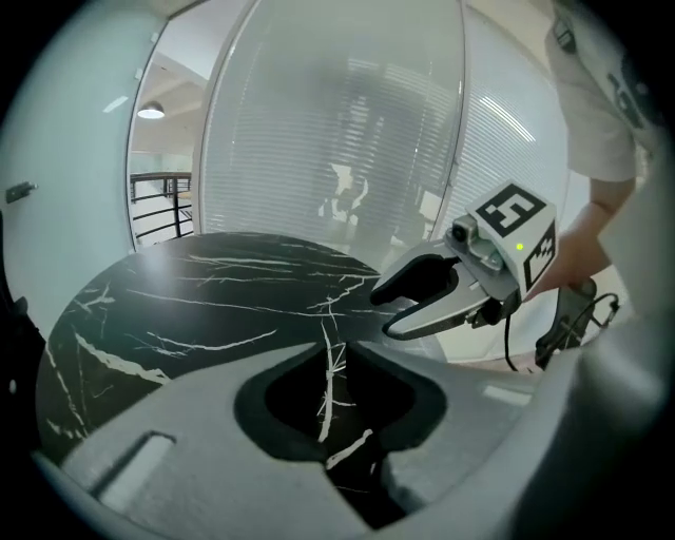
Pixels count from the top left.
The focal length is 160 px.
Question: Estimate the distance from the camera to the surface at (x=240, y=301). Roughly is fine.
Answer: Roughly 26 cm.

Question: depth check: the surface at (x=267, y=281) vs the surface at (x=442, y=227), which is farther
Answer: The surface at (x=442, y=227) is the more distant one.

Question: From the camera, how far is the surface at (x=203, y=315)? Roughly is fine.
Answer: 21 cm from the camera.

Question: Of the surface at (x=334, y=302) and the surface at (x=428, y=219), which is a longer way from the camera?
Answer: The more distant is the surface at (x=428, y=219).

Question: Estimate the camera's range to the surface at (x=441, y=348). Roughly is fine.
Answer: That's 26 cm.

